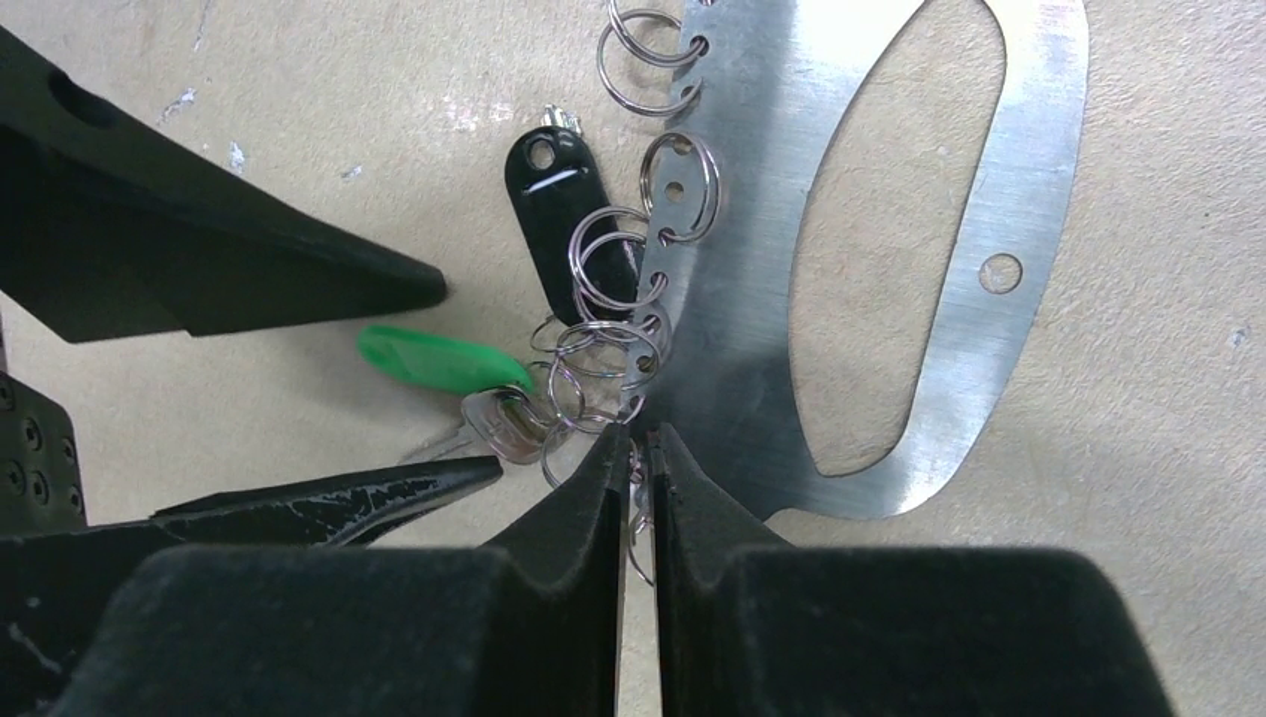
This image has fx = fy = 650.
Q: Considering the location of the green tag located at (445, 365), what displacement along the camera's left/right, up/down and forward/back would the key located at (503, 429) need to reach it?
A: Left by 1.5 cm, up by 1.6 cm and back by 0.1 cm.
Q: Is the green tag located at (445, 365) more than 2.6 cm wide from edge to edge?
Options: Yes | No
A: No
